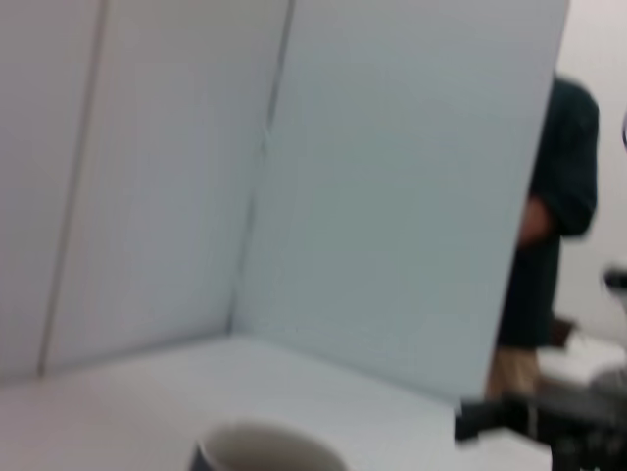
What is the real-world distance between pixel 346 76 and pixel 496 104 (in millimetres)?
221

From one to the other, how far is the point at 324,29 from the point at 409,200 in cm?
29.1

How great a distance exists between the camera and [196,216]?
2.504ft

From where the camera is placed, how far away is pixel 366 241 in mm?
875

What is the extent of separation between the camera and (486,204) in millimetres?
816

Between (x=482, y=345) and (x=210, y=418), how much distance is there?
0.39 meters

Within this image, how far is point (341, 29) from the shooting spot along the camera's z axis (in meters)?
0.90

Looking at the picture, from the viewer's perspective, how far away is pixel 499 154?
811 mm

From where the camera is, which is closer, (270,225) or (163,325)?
(163,325)

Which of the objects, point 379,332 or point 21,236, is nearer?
point 21,236

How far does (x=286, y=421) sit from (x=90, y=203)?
315 millimetres

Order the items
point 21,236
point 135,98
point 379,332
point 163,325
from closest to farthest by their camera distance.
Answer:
point 21,236 < point 135,98 < point 163,325 < point 379,332

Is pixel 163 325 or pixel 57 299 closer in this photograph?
pixel 57 299

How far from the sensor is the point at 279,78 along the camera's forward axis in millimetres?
910

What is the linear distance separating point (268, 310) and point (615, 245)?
1363mm

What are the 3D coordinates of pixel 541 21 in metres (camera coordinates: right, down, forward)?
(0.309, -0.286, 0.795)

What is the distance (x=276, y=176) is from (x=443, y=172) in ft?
0.84

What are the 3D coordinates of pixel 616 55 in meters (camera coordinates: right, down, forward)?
(0.962, -0.567, 1.871)

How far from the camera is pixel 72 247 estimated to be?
0.58 meters

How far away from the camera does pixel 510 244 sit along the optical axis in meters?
0.80

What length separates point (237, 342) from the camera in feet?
3.08

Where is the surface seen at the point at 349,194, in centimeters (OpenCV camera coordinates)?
(6.3, -6.4, 88.7)

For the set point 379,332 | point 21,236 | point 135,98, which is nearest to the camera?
point 21,236
